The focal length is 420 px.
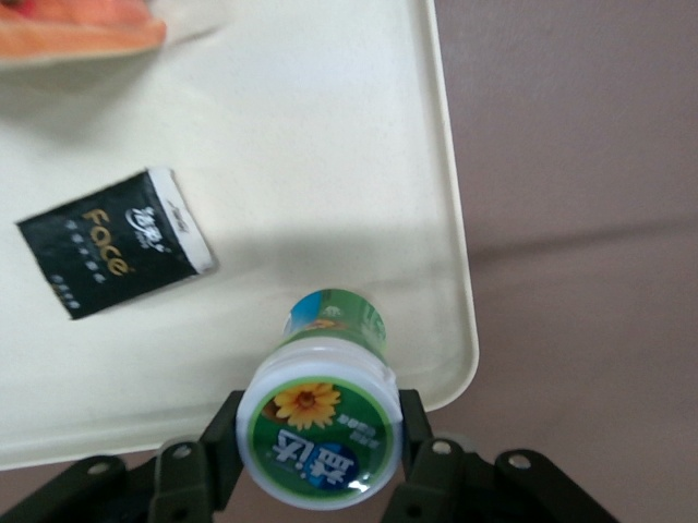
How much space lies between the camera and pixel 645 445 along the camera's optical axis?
241 mm

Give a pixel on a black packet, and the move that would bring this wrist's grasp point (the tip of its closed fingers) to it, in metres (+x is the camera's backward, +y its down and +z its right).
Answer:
(115,242), offset (-0.052, -0.063, -0.109)

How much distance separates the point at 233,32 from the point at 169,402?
0.21 metres

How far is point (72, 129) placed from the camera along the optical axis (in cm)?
21.1

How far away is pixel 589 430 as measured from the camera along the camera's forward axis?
240 millimetres

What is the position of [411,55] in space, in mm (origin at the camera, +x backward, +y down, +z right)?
(-195, -97, 27)

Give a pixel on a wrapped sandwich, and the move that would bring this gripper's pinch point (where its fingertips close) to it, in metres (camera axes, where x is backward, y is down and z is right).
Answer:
(76, 27), offset (-0.003, -0.143, -0.096)

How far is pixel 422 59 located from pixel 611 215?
0.12 m

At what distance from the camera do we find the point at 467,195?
0.693 feet

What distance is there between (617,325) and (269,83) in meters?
0.22

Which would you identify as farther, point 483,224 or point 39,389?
point 39,389

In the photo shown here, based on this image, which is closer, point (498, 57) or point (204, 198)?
point (498, 57)

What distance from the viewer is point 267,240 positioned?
221mm

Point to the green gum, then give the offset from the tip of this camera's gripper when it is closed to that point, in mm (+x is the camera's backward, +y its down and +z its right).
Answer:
(321,416), offset (27, -6, 0)

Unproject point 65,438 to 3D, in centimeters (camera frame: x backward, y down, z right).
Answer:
(-26.1, 11.1, -18.1)

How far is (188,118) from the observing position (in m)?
0.21

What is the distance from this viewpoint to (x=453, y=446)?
0.10m

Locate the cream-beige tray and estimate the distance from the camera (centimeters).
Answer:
(327, 131), 20.6 centimeters

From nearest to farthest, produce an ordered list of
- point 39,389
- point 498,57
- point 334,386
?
point 334,386
point 498,57
point 39,389

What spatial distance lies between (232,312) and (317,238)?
0.06m

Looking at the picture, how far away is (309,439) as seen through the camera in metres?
0.13
